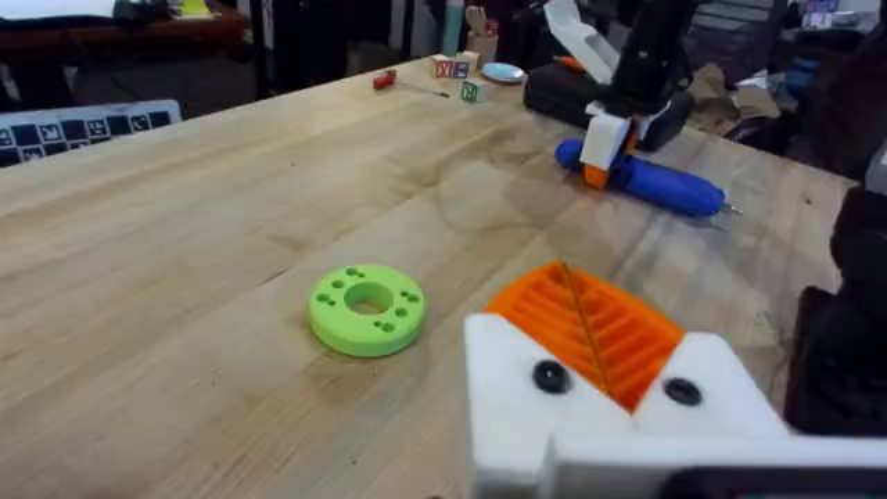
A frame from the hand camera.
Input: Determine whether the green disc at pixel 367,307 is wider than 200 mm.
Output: No.
